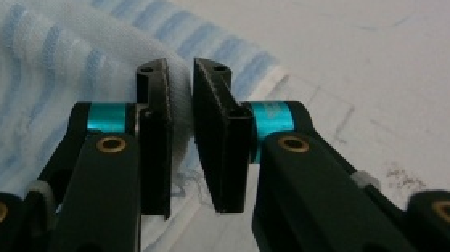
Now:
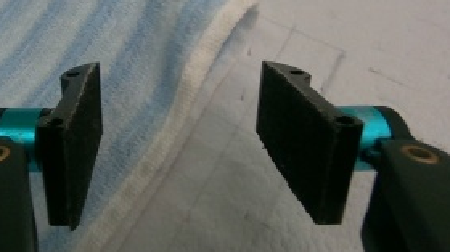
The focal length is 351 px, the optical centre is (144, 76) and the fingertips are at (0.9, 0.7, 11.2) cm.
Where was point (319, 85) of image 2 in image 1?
[334, 127]
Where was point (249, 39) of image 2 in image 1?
[287, 91]
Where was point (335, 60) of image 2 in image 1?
[347, 111]
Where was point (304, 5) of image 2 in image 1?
[327, 72]
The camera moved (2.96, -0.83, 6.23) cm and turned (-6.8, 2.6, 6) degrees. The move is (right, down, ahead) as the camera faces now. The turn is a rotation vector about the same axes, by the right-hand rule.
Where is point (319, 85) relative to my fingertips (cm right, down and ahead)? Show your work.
In image 1: (334, 127)
Lens distortion: small
Corrected for the turn = (334, 127) rotated by (6.8, -2.6, -6) degrees = (315, 66)
Shift in y = 66 - 85 = -19 px
Pixels from centre = 66 - 76 = -10 px
Depth = (focal length * move down - pixels from centre * move ahead) / shift = (351 * (-0.83) - (-10) * 6.23) / (-19) = (-291.33 - (-62.3)) / (-19) = -229.03 / (-19) = 12.1 cm
Right of the camera = (x - centre x) * depth / focal length = (319 - 144) * 12.1 / 351 = 6.0 cm
Down from the camera = (y - centre y) * depth / focal length = (85 - 76) * 12.1 / 351 = 0.3 cm
Offset = (right, down, depth) - fingertips = (6.0, 0.3, 12.1) - (0.9, 0.7, 11.2) = (5.1, -0.4, 0.9) cm
Between the fingers? no
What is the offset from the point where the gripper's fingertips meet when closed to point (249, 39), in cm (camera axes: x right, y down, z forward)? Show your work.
In image 1: (287, 91)
Lens distortion: small
Corrected for the turn = (287, 91) rotated by (6.8, -2.6, -6) degrees = (268, 35)
Shift in x = 268 - 249 = 19 px
Pixels from centre = 268 - 144 = 124 px
Depth = (focal length * move right - pixels from centre * move ahead) / shift = (351 * 2.96 - 124 * 6.23) / 19 = (1038.96 - 772.52) / 19 = 266.44 / 19 = 14.0 cm
Right of the camera = (x - centre x) * depth / focal length = (249 - 144) * 14.0 / 351 = 4.2 cm
Down from the camera = (y - centre y) * depth / focal length = (39 - 76) * 14.0 / 351 = -1.5 cm
Offset = (right, down, depth) - fingertips = (4.2, -1.5, 14.0) - (0.9, 0.7, 11.2) = (3.3, -2.2, 2.8) cm
Between the fingers? no
